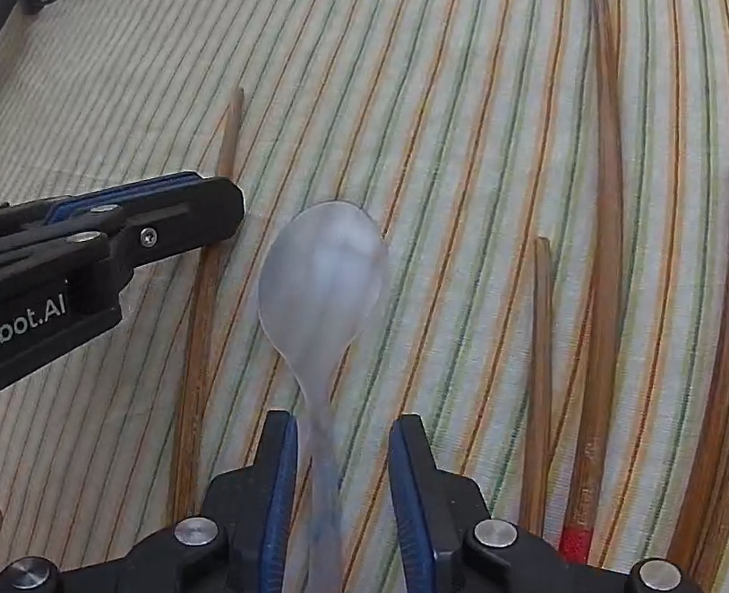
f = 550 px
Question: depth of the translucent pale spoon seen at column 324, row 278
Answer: 0.148 metres

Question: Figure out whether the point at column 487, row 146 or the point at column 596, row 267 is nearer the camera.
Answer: the point at column 596, row 267

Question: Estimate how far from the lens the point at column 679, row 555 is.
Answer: 0.096 metres

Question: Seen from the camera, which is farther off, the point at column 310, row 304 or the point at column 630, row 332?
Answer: the point at column 310, row 304

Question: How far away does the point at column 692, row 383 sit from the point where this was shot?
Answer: 0.108 metres

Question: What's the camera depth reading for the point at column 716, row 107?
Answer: 0.124 metres

